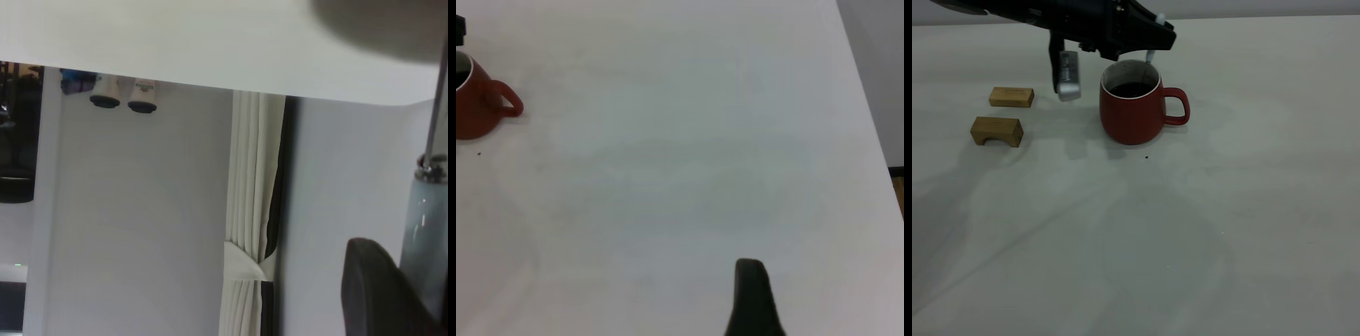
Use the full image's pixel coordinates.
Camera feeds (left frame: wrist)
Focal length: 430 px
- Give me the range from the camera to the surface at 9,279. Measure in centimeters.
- around 258.7 cm
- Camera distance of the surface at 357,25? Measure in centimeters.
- around 34.5 cm
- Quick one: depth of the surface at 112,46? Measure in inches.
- around 18.3 in
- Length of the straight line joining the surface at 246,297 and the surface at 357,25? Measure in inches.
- around 40.0 in
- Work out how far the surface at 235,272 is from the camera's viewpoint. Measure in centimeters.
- around 126.3 cm
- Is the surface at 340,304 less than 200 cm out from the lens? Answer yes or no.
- yes
